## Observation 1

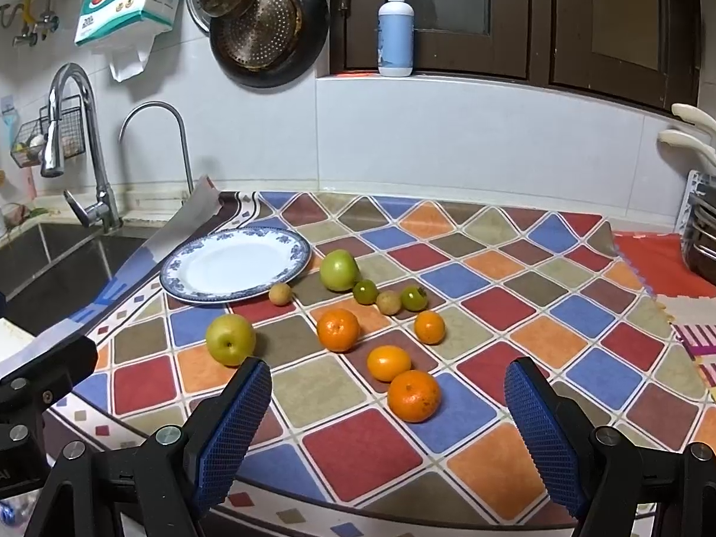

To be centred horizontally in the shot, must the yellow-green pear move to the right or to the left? right
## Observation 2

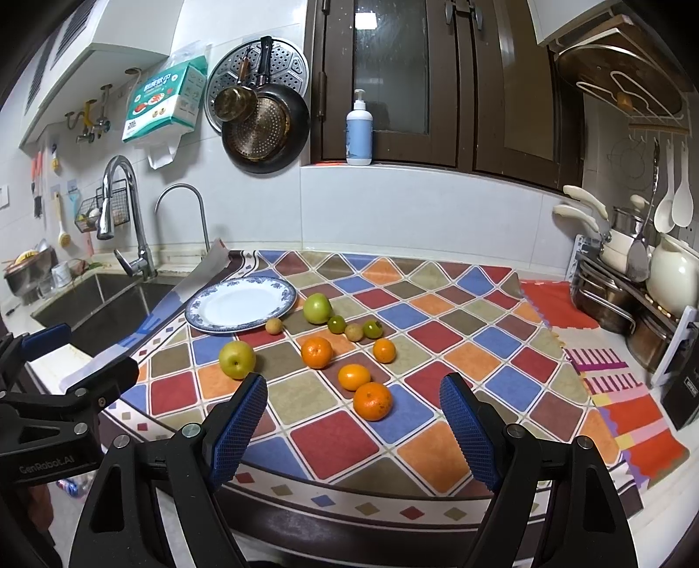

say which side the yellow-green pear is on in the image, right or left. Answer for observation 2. left
